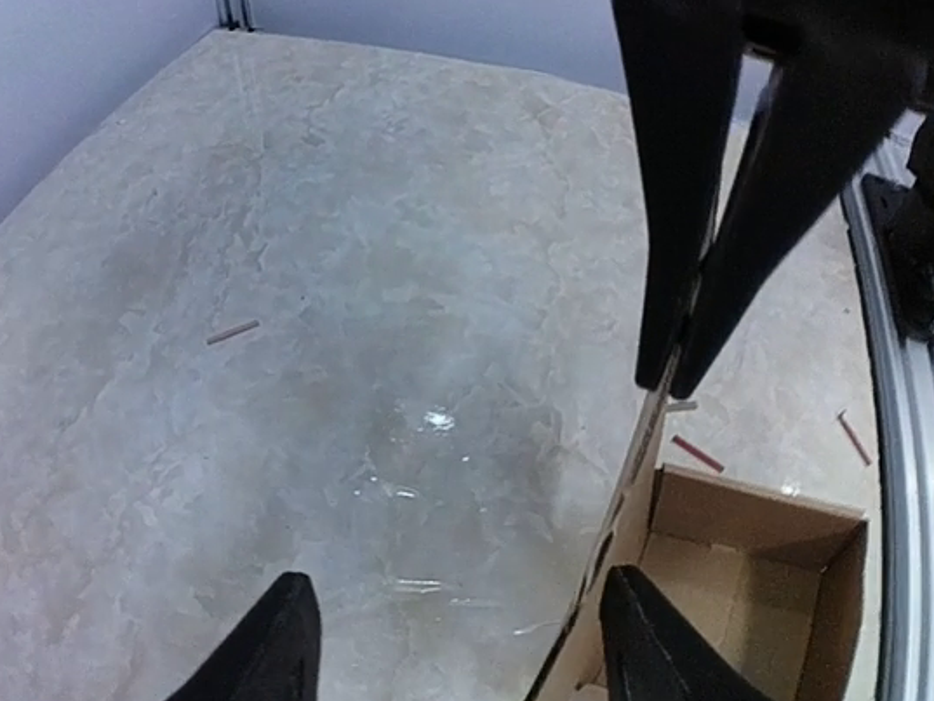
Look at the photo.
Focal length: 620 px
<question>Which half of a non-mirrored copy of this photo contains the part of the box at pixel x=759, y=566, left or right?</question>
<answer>right</answer>
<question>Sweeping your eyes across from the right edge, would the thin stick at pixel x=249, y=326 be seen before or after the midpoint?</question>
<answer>after</answer>
